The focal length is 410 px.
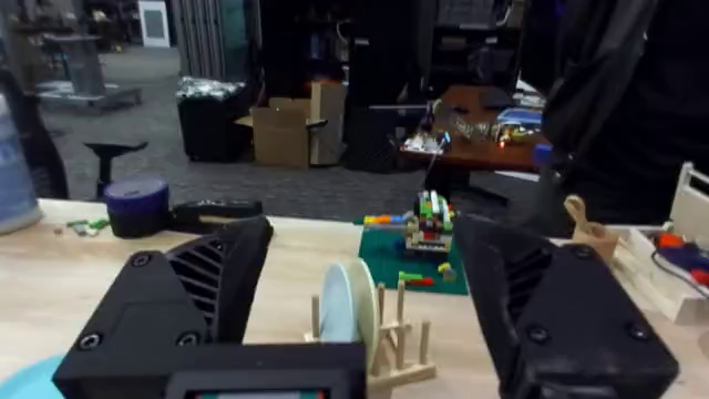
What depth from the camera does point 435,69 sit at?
3.63 m

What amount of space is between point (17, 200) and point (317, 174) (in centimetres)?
261.8

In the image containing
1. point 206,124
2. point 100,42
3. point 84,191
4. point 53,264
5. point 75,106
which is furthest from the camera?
point 100,42

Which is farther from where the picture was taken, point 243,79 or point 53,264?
point 243,79

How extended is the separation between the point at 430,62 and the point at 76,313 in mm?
3524

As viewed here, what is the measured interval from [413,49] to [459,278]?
334.6 cm

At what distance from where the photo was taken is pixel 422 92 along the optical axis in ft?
12.03

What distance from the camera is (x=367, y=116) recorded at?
323.1cm

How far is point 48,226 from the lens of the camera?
2.287 ft

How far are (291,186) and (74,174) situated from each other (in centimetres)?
170.9

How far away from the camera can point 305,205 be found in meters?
2.76

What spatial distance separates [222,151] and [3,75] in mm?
1982

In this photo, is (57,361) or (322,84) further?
(322,84)

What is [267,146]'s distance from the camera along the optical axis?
3353 millimetres

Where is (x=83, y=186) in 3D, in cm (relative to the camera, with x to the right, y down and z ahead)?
(-200.0, -5.1, 293.2)

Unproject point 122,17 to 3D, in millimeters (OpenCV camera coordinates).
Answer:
(-3374, -2517, 5754)

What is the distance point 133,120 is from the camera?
4631mm

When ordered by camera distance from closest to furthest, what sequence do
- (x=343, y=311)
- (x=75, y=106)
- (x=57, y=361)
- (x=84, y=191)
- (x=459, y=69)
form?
1. (x=343, y=311)
2. (x=57, y=361)
3. (x=84, y=191)
4. (x=459, y=69)
5. (x=75, y=106)

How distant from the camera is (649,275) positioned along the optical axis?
1.920 feet

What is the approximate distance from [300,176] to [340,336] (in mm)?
2896

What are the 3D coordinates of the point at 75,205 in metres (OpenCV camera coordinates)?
(-0.538, 0.022, 0.768)

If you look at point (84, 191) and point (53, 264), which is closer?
point (53, 264)

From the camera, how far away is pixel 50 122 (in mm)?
4441
